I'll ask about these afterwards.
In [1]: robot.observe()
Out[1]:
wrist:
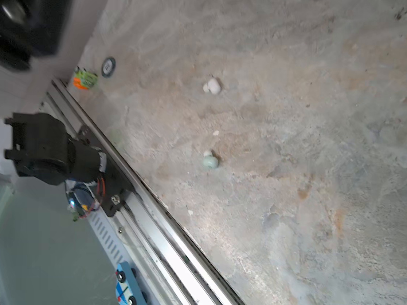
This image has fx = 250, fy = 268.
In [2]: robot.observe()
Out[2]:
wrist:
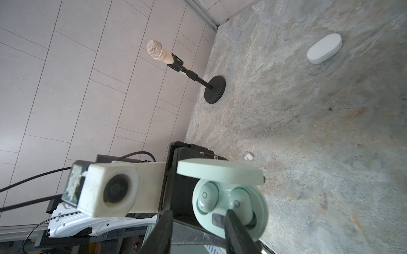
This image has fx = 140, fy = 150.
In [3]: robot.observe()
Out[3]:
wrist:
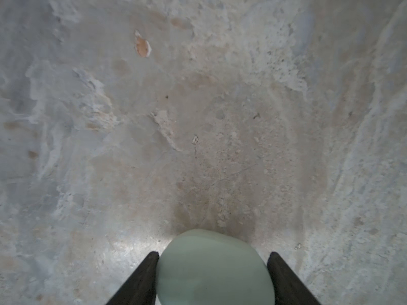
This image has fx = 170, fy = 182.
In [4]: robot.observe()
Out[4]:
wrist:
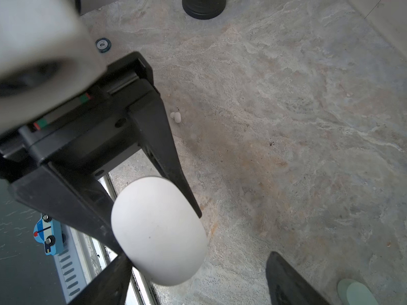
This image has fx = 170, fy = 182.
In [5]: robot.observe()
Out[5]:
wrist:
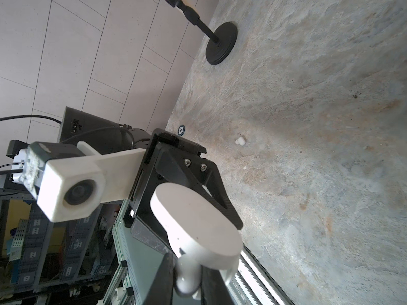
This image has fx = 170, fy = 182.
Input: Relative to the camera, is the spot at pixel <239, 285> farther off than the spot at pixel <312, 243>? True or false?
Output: True
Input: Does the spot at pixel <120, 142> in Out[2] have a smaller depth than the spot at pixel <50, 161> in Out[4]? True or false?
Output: False
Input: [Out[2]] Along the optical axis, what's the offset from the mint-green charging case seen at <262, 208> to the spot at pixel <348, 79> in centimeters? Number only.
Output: 20.5
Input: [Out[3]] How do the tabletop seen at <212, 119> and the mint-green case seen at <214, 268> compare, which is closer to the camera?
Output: mint-green case
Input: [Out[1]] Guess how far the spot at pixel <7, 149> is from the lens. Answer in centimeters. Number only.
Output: 34.2
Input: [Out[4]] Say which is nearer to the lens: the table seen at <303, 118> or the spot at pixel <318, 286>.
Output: spot at pixel <318, 286>
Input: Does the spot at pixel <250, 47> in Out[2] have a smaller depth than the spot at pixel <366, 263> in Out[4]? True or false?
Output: False
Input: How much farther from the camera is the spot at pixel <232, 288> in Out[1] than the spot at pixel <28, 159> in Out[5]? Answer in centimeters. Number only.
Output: 18.5
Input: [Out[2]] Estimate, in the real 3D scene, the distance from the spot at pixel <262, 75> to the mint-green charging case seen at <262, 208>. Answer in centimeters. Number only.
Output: 45.8
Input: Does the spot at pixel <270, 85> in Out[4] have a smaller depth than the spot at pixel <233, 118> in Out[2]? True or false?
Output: True
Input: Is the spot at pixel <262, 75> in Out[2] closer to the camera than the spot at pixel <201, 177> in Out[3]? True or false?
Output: False
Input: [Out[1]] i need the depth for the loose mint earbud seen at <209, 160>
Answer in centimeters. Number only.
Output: 34.5
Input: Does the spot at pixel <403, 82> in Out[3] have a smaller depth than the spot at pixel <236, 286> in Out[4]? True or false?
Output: True
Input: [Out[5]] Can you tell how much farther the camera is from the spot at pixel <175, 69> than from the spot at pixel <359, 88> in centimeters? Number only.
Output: 41.6
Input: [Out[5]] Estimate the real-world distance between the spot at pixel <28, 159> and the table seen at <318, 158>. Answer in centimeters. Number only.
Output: 39.4
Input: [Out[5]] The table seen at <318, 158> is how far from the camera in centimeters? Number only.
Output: 32.8
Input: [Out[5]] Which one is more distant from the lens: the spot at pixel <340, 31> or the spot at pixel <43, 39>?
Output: spot at pixel <43, 39>
